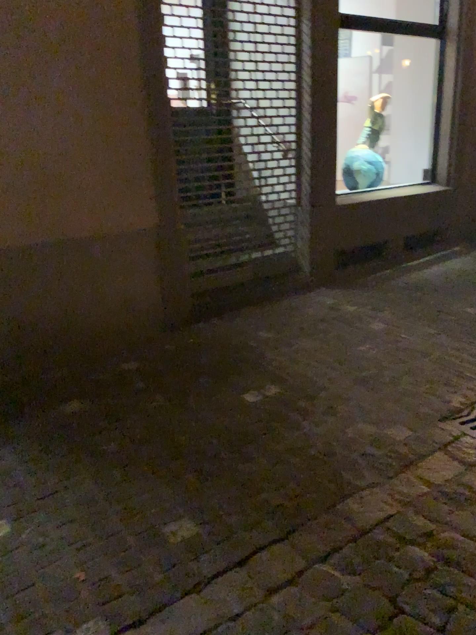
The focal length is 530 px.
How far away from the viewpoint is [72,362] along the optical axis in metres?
3.29

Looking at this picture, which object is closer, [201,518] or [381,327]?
[201,518]

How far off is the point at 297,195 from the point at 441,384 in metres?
2.02

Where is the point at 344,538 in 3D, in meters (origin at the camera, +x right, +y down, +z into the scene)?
(0.38, 0.80, 1.86)

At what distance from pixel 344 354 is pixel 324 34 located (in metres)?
2.40

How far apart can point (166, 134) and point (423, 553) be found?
2.72m

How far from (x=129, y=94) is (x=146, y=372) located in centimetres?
166

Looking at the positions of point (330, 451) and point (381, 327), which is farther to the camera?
point (381, 327)

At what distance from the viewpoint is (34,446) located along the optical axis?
247cm

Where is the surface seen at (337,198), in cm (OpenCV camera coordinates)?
(85, -95, 447)

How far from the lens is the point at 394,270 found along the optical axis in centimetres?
462

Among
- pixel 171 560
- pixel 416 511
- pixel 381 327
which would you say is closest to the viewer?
pixel 171 560

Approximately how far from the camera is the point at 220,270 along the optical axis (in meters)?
4.04

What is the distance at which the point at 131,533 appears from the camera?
1.94m

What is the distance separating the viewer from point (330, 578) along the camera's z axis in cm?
171

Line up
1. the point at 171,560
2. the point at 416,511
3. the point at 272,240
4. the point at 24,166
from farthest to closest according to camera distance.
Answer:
the point at 272,240 > the point at 24,166 > the point at 416,511 > the point at 171,560

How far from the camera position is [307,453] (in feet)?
7.56

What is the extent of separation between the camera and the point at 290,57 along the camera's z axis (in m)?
4.02

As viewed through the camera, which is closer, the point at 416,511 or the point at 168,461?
the point at 416,511

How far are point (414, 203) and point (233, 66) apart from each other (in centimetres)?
222

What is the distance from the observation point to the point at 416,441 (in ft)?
7.70

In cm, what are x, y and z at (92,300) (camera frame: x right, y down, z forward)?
(-91, -7, 331)

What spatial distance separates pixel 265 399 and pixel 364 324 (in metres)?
1.12
